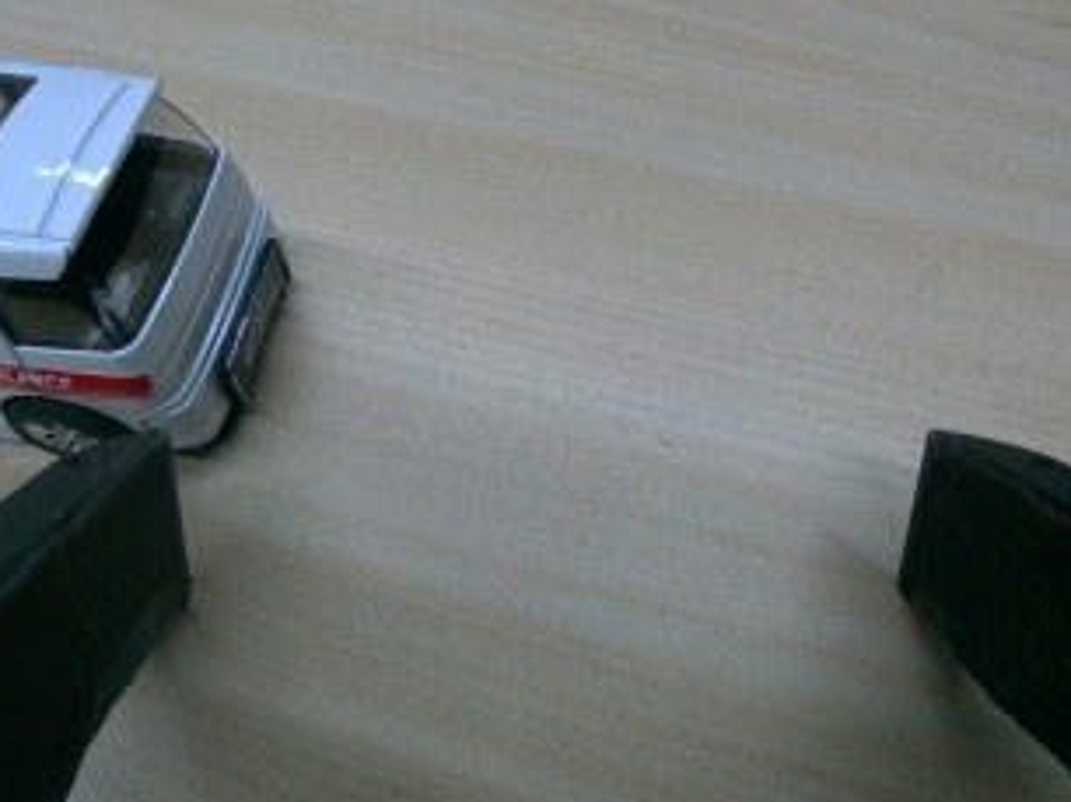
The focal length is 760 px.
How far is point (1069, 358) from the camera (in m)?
0.11
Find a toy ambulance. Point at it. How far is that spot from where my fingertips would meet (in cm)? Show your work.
Where the fingertips would meet: pixel (534, 450), depth ≈ 11.2 cm
Toy ambulance: pixel (29, 274), depth ≈ 7.6 cm
Forward = object depth − fingertip depth = 7.6 − 11.2 = -3.6 cm
Right of the fingertips ≈ -5.4 cm
Down from the fingertips ≈ -2.0 cm
Straight-line distance = √(forward² + right² + down²) = √((-3.6)² + (-5.4)² + (-2.0)²) = 6.8 cm
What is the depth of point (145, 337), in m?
0.09
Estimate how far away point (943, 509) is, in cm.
7.9
